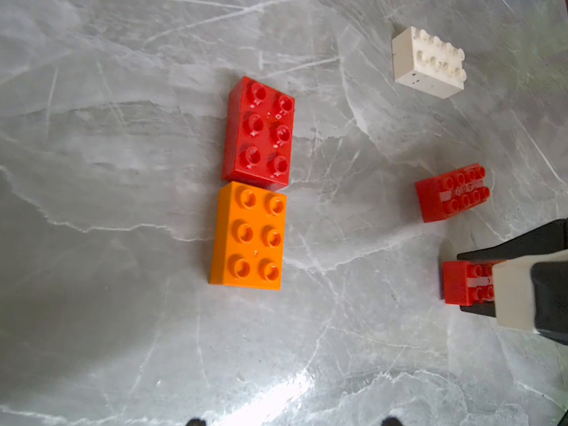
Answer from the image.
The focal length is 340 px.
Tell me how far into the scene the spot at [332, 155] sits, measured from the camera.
It's 9.2 inches away.
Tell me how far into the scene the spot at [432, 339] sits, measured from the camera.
It's 10.4 inches away.
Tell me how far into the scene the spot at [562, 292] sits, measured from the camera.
It's 5.5 inches away.
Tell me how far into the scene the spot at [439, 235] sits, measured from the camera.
It's 11.2 inches away.
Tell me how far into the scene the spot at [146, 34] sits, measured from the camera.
It's 7.1 inches away.
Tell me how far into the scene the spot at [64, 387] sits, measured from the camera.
It's 5.5 inches away.
